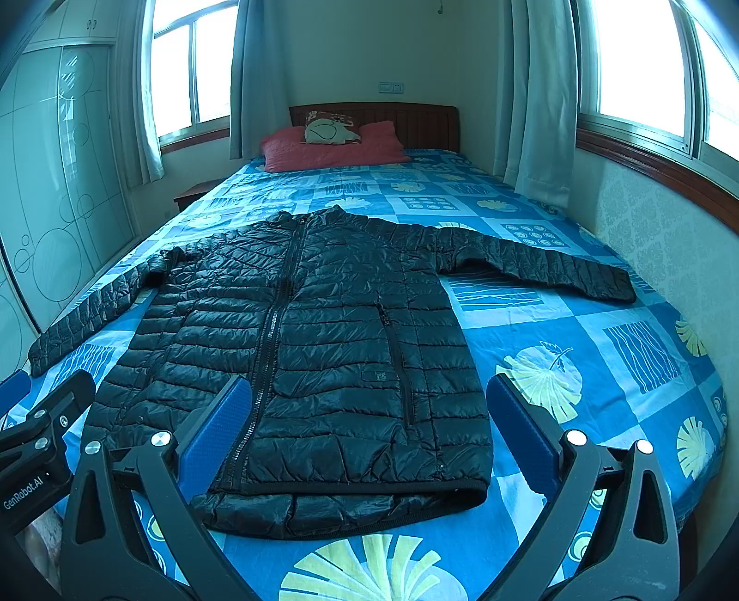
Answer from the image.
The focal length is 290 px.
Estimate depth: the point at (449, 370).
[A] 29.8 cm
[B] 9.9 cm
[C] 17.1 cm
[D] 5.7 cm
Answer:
[A]
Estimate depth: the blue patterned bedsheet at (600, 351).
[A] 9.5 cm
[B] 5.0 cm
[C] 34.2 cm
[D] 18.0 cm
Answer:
[C]
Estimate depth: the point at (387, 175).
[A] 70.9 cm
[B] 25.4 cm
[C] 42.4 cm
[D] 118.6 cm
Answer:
[D]
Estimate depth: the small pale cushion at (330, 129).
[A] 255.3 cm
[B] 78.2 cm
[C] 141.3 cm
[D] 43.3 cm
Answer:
[C]
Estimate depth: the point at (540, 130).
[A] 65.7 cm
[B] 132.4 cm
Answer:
[A]
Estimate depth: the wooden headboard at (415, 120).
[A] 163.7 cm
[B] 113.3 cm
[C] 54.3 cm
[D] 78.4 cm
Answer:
[A]
